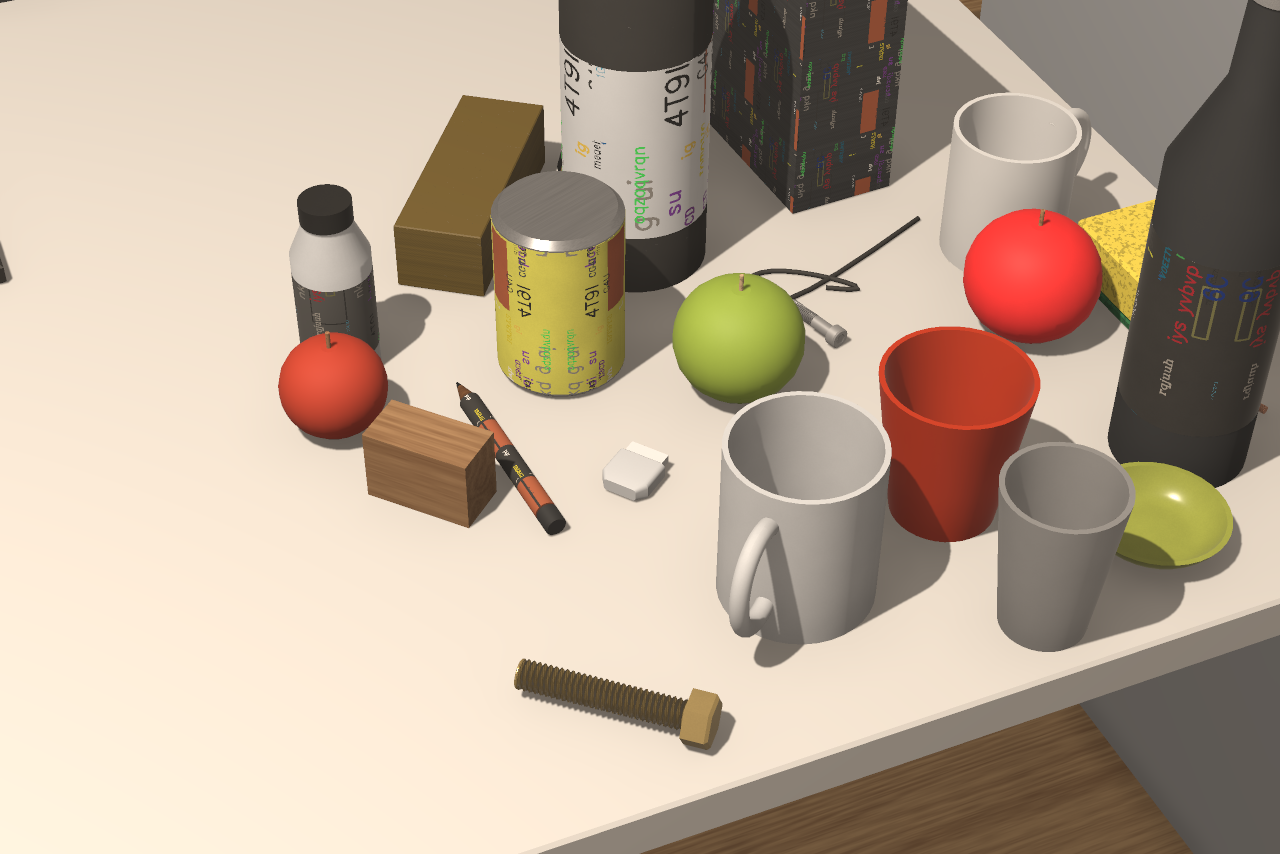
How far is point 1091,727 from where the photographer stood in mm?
2092

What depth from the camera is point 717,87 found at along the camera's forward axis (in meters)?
1.396

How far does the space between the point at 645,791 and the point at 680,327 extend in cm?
29.2

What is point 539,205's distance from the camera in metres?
1.166

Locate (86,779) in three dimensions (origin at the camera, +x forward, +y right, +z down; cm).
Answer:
(100.4, -26.1, 16.6)

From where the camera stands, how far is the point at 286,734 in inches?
40.37

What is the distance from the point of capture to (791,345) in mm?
1176

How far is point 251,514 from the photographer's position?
3.740 feet

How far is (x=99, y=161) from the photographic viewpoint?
1.388 m

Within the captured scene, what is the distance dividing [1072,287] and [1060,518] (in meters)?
0.186

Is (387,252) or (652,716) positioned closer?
(652,716)

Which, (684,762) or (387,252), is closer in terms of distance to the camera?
(684,762)

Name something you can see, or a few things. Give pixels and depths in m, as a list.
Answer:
- can [559,282]: 1.155 m

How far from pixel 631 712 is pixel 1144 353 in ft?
1.106

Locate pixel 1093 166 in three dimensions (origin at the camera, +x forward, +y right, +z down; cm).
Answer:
(139.1, 29.7, -17.0)

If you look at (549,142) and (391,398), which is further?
(549,142)

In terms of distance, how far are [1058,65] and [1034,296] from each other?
27.36 inches

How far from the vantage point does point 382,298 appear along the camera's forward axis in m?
1.281
